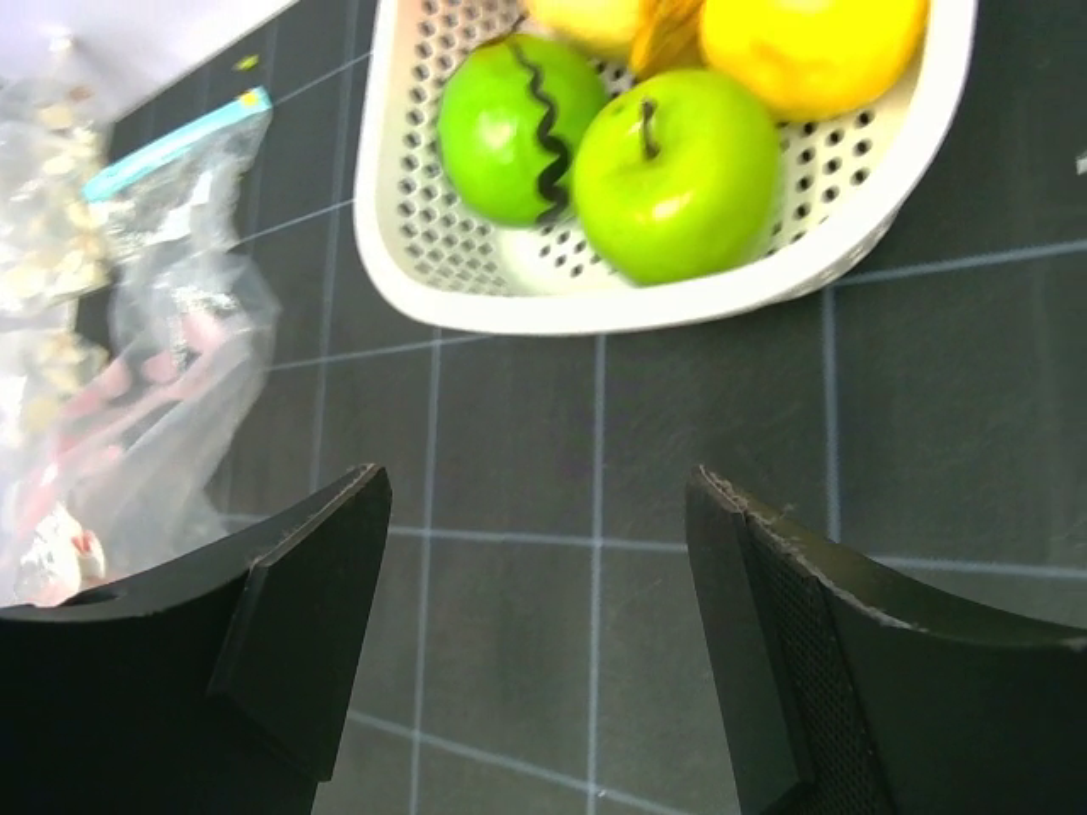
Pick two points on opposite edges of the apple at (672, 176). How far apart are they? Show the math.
True span ≈ 7.3 cm
Opposite edges: (575, 201), (778, 150)
Span in pixels = √((778 - 575)² + (201 - 150)²) = 209 px
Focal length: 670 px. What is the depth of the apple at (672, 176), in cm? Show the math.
Distance = focal length × true span / span in pixels = 670 × 7.3 / 209 = 23.4 cm
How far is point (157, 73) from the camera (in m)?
0.648
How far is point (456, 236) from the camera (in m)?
0.331
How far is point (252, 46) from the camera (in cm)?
55.2
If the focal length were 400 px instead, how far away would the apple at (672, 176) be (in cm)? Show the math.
Distance = focal length × true span / span in pixels = 400 × 7.3 / 209 = 14.0 cm
